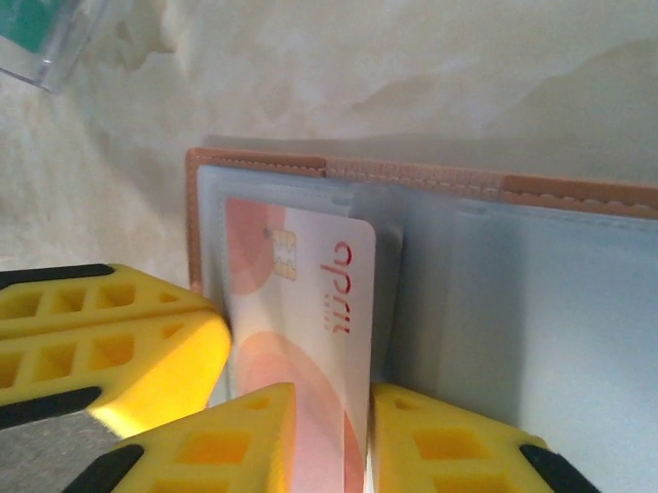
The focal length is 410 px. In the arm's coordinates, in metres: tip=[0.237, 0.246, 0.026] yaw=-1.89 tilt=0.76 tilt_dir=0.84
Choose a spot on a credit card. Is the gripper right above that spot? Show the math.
Credit card: at (298, 298)
Where the gripper would land: (342, 396)
Offset right in the picture ≈ -0.015 m
Offset up in the picture ≈ 0.021 m
Picture right, in the arm's axes = (cos(yaw), sin(yaw)) = (cos(-1.89), sin(-1.89)) = (-0.314, -0.949)
Picture up, in the arm's axes = (-sin(yaw), cos(yaw)) = (0.949, -0.314)
Move = offset right × picture right + offset up × picture up = -0.015 × (-0.314, -0.949) + 0.021 × (0.949, -0.314) = (0.025, 0.008) m
Goal = tip + move = (0.237, 0.246) + (0.025, 0.008) = (0.262, 0.254) m
Length of the move = √(0.025² + 0.008²) = 0.026 m
Lined up (within 0.02 m)? 0.026 ≥ 0.02, so no
